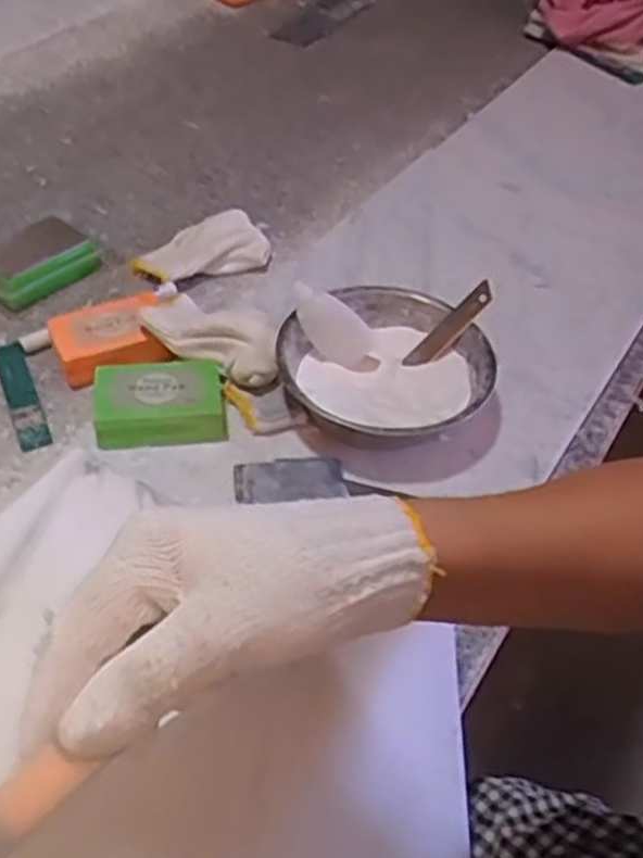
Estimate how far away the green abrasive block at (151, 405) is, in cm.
65.3
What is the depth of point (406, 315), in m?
0.647
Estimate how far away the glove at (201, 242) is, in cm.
79.9
